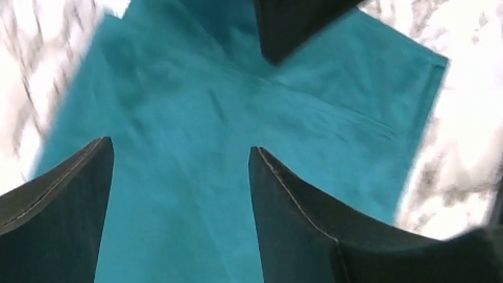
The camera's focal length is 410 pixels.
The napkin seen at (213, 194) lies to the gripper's right.
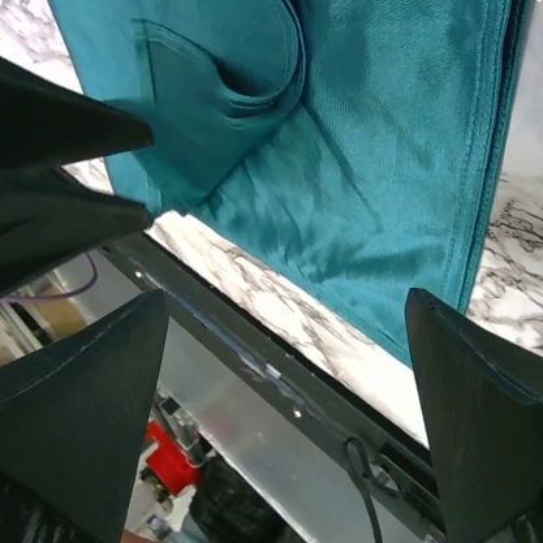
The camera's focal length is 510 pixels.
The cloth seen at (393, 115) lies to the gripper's right.
